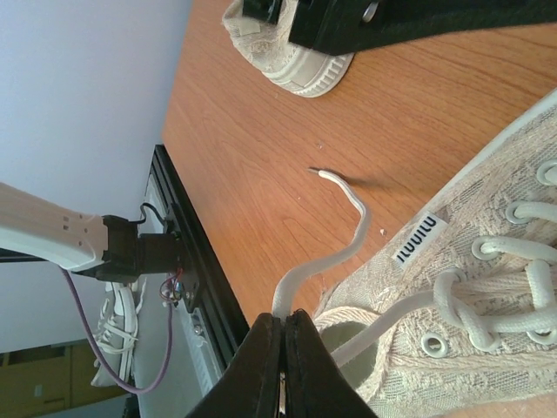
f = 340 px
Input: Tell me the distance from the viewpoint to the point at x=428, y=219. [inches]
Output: 5.3 inches.
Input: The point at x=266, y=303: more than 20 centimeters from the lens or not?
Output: Yes.
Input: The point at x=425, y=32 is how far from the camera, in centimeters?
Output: 11.2 centimeters.
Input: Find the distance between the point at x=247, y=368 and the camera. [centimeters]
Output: 6.1 centimeters.
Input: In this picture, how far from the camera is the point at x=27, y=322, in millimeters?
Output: 887 millimeters.
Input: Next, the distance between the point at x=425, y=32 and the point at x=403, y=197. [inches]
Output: 4.6 inches.
